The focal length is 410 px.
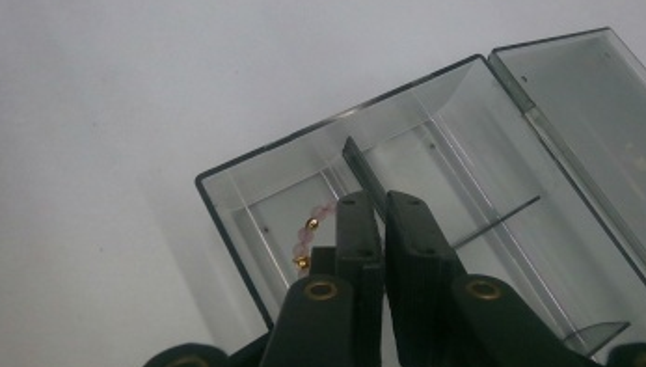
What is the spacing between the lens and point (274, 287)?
166 mm

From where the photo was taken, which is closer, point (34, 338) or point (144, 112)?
point (34, 338)

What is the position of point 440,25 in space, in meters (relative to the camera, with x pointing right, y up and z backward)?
(0.066, 0.089, -0.229)

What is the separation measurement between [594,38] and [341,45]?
14.7 centimetres

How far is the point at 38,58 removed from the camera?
192 millimetres

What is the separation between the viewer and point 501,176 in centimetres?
18.9

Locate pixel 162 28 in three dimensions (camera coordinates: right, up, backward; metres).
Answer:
(-0.080, 0.077, -0.207)

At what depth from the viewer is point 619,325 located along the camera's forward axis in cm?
15.1

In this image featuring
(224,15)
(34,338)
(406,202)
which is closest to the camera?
(406,202)

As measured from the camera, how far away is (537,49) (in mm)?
227

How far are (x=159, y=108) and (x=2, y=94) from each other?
0.067 m

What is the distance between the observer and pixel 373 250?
0.249 ft

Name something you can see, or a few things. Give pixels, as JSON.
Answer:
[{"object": "beaded bracelet", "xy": [306, 243]}]

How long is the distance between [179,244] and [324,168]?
0.231ft

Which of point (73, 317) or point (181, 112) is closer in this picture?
point (73, 317)

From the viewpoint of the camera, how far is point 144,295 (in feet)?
0.523

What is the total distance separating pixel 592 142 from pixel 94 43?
25.5cm

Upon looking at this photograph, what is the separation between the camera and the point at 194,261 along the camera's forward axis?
166 millimetres
